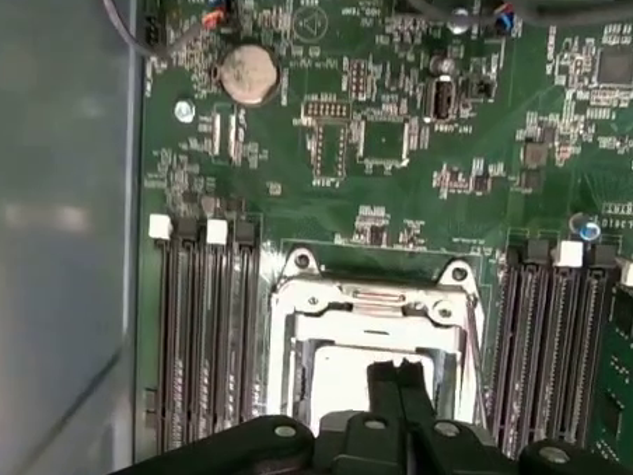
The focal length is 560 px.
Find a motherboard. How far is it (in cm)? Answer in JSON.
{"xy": [378, 184], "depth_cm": 19.6}
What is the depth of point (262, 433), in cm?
10.5
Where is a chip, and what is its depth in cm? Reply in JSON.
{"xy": [618, 62], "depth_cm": 18.1}
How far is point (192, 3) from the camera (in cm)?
19.8
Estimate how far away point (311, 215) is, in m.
0.201
